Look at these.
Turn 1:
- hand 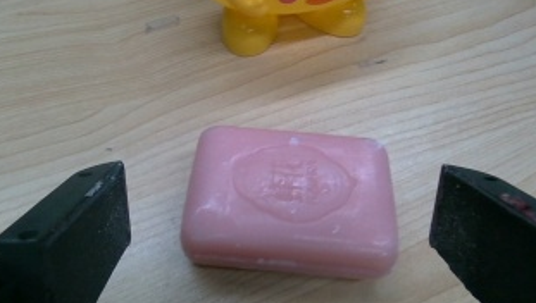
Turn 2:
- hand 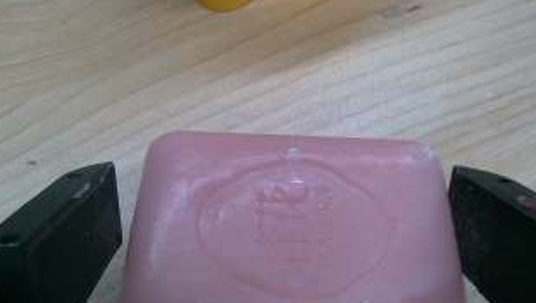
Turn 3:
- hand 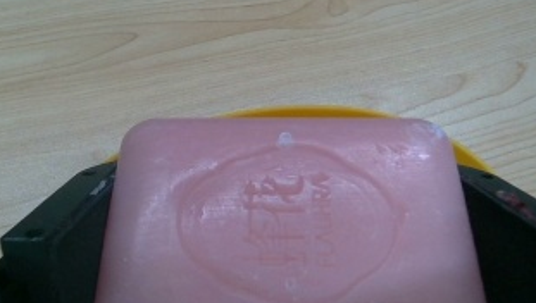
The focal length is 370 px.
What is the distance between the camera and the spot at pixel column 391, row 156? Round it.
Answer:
Estimated at 8 cm.
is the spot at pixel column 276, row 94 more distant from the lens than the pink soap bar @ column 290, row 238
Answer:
yep
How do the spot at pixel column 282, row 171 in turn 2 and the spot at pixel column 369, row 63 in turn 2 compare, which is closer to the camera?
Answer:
the spot at pixel column 282, row 171 in turn 2
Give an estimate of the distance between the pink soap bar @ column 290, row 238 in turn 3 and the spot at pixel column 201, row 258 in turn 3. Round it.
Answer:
Somewhere around 2 cm.
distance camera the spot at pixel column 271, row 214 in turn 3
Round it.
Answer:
Close to 7 cm.
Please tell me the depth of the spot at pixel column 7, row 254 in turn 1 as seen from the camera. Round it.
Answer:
6 cm.
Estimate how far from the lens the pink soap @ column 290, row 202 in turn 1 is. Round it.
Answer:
Somewhere near 13 cm.
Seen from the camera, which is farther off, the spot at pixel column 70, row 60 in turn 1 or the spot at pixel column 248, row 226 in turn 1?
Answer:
The spot at pixel column 70, row 60 in turn 1 is further.
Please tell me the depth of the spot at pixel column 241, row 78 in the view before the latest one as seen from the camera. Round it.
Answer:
The camera is 14 cm from the spot at pixel column 241, row 78 in the view before the latest one.
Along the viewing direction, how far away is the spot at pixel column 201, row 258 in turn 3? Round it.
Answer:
Its depth is about 7 cm.
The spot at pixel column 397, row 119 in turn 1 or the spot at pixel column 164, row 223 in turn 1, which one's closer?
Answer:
Pretty sure it's the spot at pixel column 164, row 223 in turn 1.
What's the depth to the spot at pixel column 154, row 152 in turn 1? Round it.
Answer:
Estimated at 17 cm.
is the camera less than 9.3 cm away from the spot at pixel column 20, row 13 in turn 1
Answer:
nope
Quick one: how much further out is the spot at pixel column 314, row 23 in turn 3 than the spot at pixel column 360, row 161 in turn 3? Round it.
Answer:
The spot at pixel column 314, row 23 in turn 3 is farther by 12 cm.
